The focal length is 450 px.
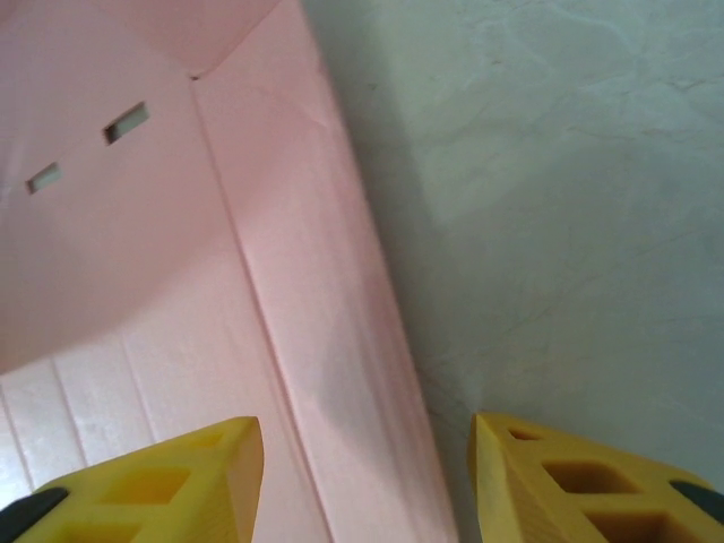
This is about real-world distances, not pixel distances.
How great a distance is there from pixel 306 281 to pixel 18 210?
0.390 feet

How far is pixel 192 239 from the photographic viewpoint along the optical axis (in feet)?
0.41

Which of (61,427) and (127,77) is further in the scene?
(61,427)

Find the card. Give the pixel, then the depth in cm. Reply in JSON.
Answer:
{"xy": [329, 341], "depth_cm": 11.0}

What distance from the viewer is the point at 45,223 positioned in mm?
150

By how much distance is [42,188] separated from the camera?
5.83 inches

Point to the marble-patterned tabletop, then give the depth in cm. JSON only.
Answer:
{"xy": [566, 170], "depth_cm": 8.2}

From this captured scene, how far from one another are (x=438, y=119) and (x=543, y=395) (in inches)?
2.38

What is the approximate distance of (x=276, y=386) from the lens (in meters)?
0.12

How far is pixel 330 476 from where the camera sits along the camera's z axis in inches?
4.58

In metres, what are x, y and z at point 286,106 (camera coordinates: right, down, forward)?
(-0.017, -0.039, 0.105)

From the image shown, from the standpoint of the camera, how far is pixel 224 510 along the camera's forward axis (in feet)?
0.24

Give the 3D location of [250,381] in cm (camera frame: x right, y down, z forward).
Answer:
(-2.9, 3.0, 12.3)

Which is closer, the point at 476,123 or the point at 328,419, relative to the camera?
the point at 476,123

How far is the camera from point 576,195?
0.08m

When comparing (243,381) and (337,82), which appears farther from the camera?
(243,381)

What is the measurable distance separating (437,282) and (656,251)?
0.133 ft

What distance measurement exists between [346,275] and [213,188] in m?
0.04

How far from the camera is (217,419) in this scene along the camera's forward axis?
130mm
